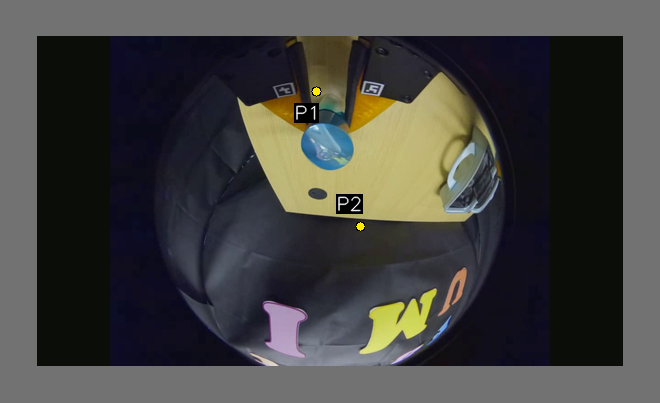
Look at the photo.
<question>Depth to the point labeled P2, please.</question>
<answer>596mm</answer>
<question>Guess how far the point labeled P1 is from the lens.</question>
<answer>200mm</answer>
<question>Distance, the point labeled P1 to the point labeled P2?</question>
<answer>555mm</answer>
